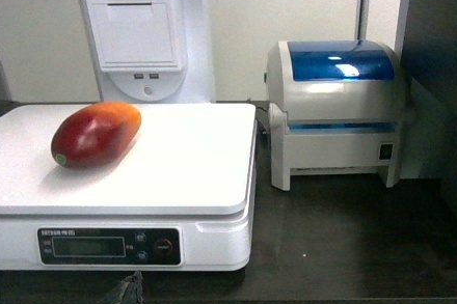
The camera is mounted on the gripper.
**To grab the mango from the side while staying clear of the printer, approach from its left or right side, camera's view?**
left

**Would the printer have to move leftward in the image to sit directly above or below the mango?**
yes

